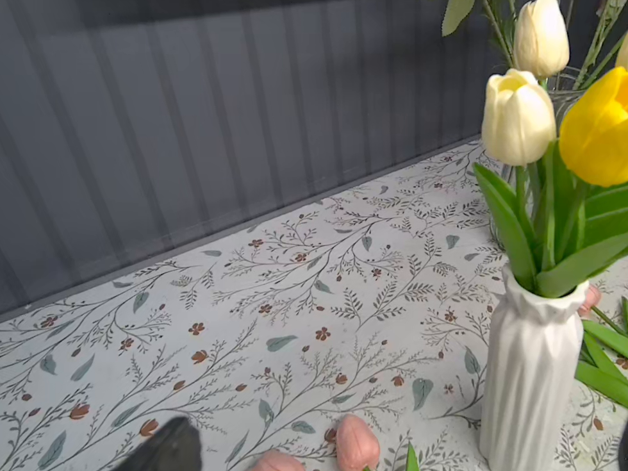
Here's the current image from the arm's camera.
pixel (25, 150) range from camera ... 0.554 m
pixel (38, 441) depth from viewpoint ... 0.453 m
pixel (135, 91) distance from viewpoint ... 0.566 m
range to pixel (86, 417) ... 0.463 m
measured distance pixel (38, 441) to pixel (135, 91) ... 0.349 m
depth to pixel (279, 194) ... 0.717 m
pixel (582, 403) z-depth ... 0.370 m
